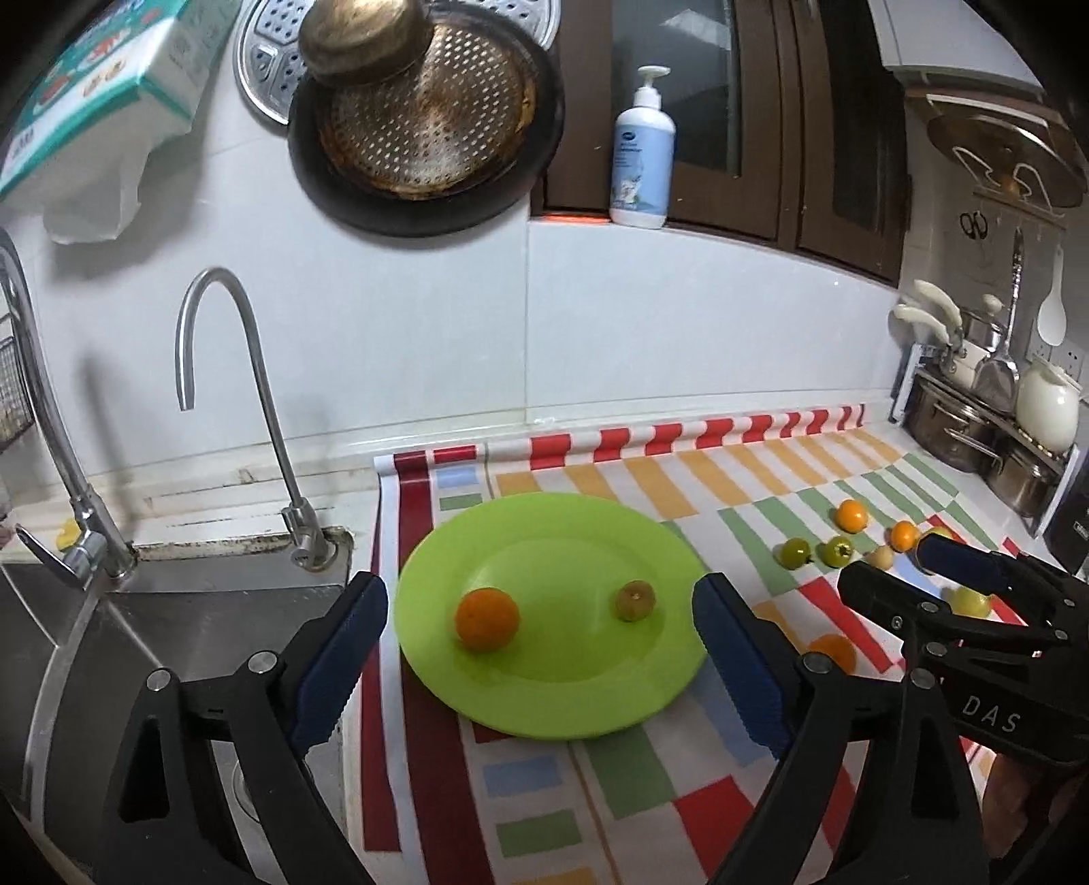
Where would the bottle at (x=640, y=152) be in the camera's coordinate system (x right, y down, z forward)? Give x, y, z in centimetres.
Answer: (9.8, -30.1, 31.5)
